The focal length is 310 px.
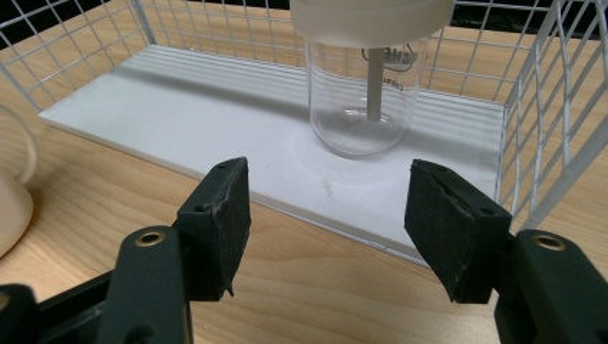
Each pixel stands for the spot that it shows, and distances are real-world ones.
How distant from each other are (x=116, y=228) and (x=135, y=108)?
0.125m

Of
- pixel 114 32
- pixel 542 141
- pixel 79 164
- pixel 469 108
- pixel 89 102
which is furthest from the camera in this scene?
pixel 114 32

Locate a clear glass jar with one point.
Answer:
(363, 92)

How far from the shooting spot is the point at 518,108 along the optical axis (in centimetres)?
20.3

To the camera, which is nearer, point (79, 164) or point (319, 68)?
point (319, 68)

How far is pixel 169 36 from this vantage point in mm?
431

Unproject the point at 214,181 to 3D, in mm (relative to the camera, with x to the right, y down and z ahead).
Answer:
(-25, 3, 87)

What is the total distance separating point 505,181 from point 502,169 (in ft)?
0.034

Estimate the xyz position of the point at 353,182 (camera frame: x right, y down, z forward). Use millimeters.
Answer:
(32, 7, 202)

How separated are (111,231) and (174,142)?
0.258ft

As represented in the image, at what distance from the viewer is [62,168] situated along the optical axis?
0.870 feet

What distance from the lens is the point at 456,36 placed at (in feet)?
1.162

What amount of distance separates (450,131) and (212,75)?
227mm

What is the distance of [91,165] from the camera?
0.263 metres

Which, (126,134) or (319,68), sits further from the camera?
(126,134)

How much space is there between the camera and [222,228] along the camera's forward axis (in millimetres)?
76

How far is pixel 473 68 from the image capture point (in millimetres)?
308

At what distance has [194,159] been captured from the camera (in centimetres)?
23.1
